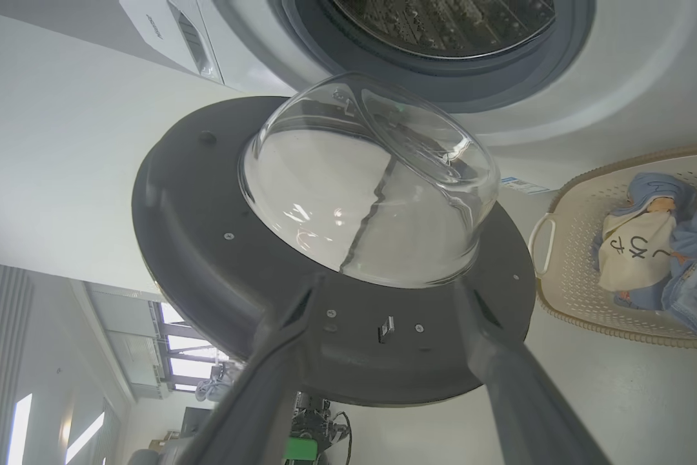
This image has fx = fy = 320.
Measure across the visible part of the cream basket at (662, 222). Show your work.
Real size: about 25.9 cm
Edges: (653, 153), (679, 347)
Apparent size = sqrt((679 - 653)^2 + (347 - 153)^2) = 196 px
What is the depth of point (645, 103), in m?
0.338
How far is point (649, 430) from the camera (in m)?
0.457
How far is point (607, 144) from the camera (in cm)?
43.9
